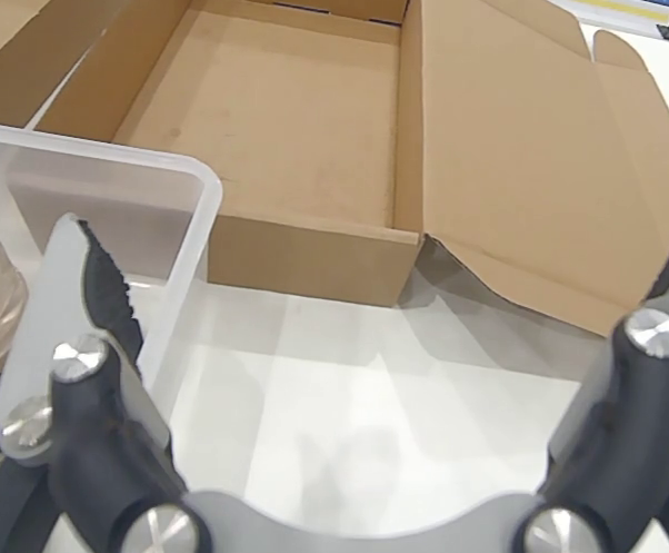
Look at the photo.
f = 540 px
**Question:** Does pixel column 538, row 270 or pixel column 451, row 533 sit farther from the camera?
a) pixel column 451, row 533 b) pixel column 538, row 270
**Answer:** b) pixel column 538, row 270

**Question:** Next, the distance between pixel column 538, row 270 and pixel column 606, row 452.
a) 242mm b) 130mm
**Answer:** a) 242mm

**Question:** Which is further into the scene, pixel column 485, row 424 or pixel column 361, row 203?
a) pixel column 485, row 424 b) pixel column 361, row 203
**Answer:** b) pixel column 361, row 203

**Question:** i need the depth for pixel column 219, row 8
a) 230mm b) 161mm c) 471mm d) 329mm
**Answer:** c) 471mm

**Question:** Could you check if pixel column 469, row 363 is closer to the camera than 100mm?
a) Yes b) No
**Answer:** b) No

